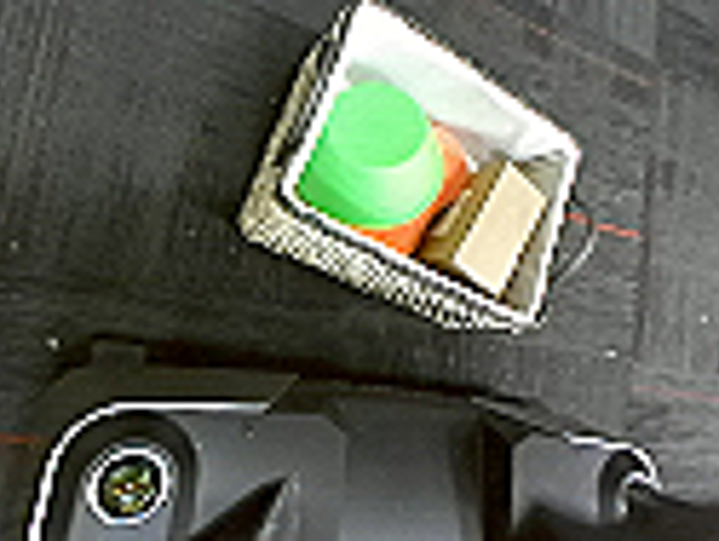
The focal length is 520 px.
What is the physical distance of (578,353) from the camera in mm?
949

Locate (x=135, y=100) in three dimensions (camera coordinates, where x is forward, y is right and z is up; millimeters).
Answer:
(647, -279, 211)

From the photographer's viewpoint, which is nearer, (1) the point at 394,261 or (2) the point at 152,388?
(2) the point at 152,388

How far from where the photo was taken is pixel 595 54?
1.016 metres

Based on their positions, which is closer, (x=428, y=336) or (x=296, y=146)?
(x=296, y=146)

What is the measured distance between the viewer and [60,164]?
60.6cm

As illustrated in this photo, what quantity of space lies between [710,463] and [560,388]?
470mm

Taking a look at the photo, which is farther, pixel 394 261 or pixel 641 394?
pixel 641 394

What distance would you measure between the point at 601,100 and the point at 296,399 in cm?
88.1

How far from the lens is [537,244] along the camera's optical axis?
71.4 cm

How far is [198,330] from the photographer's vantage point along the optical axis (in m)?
0.663

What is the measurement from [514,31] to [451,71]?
0.359 metres

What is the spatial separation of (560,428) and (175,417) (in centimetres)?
43.9

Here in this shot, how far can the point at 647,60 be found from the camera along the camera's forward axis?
1.082 meters

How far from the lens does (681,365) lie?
3.508 ft

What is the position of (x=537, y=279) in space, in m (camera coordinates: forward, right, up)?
(0.690, 0.239, -0.012)

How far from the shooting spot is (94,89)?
2.061 feet

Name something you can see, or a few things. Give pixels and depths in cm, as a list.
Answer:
- small woven basket (359, 261): 63.3 cm
- dark grey carpet floor (60, 175): 60.5 cm
- green cup (371, 152): 63.2 cm
- tan block (491, 227): 68.5 cm
